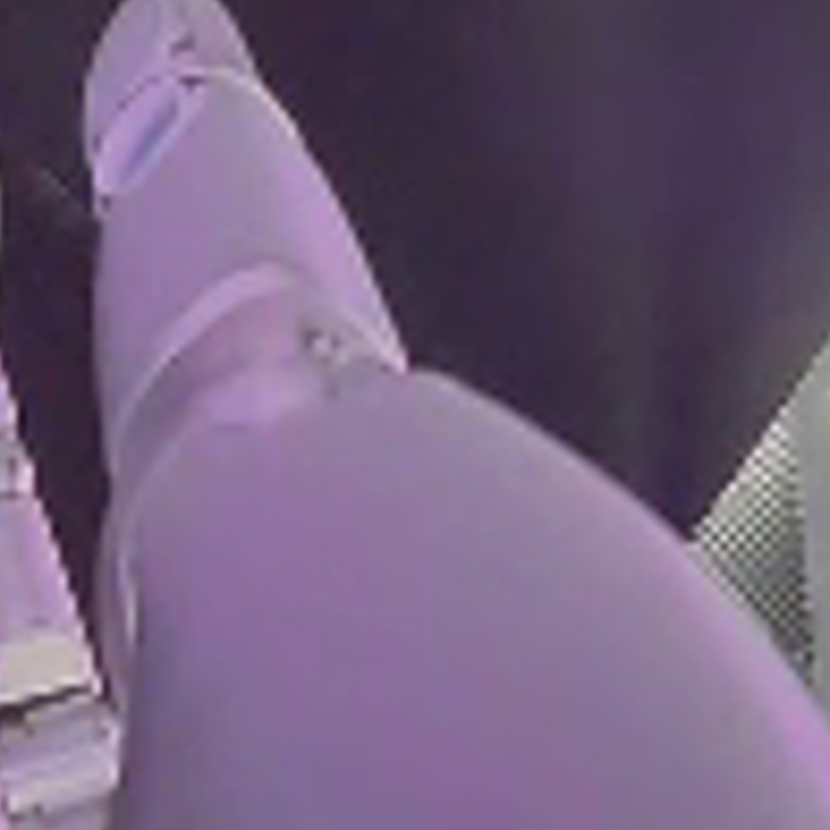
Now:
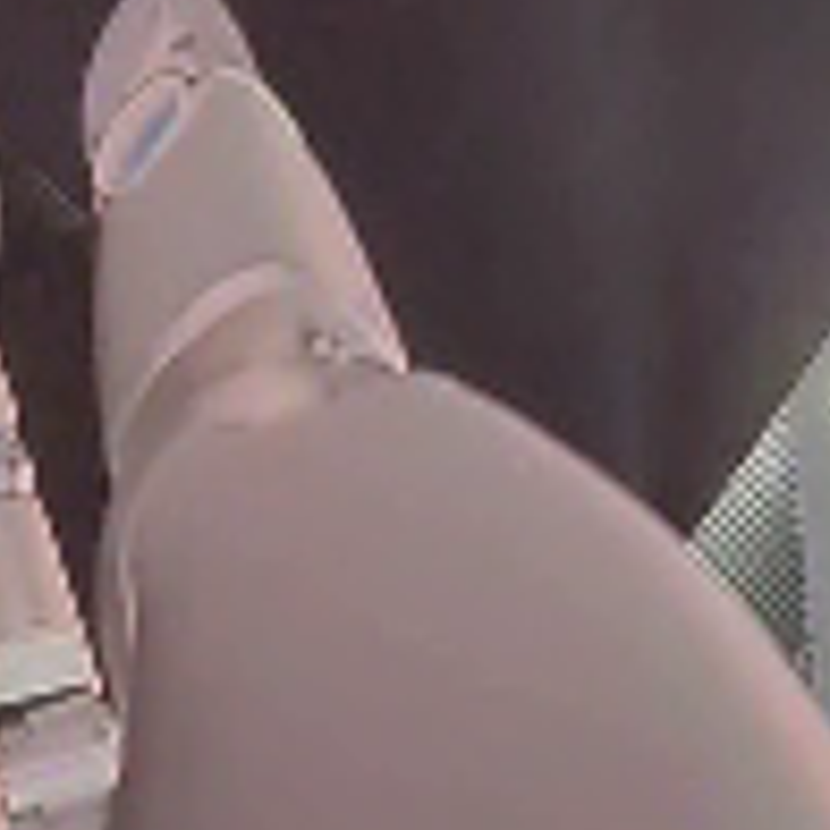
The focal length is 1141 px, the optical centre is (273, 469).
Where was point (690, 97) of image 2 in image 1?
[691, 98]
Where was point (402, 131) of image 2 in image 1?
[404, 131]
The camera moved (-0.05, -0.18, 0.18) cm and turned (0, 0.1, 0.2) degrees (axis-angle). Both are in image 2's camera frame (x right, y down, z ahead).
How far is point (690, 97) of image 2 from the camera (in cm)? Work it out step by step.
Match in image 1: (691, 98)
Lens distortion: too large to triangulate
Estimated depth ≈ 119.0 cm
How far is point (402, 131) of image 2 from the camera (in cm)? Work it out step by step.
Match in image 1: (404, 131)
Lens distortion: too large to triangulate
Estimated depth ≈ 116.6 cm
